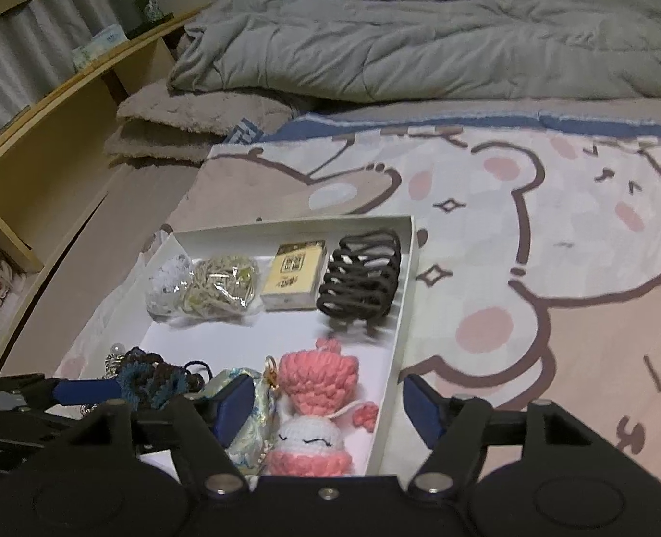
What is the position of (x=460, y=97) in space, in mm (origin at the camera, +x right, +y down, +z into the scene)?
(236, -317, 573)

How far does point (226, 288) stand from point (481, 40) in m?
0.619

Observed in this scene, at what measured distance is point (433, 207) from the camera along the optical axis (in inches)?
15.11

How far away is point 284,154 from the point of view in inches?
21.22

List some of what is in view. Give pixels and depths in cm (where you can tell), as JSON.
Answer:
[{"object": "doll", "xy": [314, 410], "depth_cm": 22.5}, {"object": "wooden shelf", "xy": [36, 151]}]

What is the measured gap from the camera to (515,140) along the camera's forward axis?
408 mm

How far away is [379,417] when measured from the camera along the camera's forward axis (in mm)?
209

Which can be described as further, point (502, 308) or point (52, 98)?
point (52, 98)

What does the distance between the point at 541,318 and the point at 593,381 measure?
71 mm

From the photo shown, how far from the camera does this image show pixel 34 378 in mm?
179

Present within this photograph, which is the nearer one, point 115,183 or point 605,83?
point 605,83

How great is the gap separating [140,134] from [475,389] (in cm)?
85.2

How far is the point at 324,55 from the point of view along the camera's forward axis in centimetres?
58.5

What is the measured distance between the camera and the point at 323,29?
0.611 m

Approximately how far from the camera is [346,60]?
588 millimetres

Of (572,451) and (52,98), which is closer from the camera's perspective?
(572,451)

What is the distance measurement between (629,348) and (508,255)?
0.146 m

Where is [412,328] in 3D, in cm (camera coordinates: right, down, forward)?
(6.9, 5.0, 29.1)
